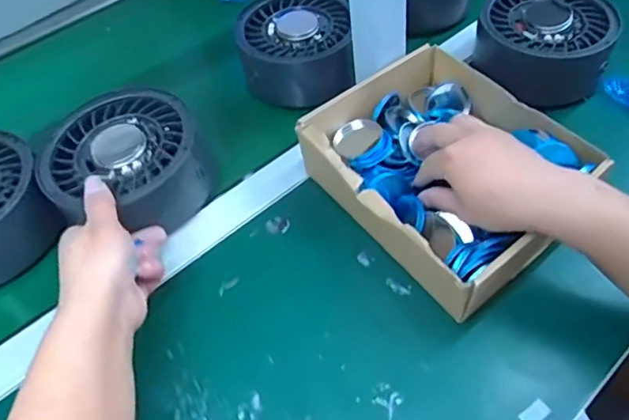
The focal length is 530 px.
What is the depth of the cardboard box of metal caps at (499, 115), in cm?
47.6
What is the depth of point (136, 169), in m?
0.465
